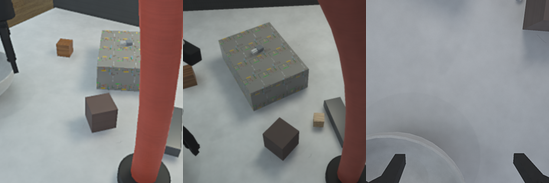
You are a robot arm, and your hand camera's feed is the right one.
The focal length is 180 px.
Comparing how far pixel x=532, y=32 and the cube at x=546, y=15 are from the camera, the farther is pixel x=532, y=32.
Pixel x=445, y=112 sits 270 mm from the camera.
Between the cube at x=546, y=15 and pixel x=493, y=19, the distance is 72 mm.
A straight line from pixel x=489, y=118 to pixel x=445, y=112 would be 67 mm long.
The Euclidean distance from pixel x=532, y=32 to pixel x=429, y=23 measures 144 mm.
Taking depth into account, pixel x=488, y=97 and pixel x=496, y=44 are 76 mm apart.
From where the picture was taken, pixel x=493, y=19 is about 253 mm away.
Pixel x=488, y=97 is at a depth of 270 mm.
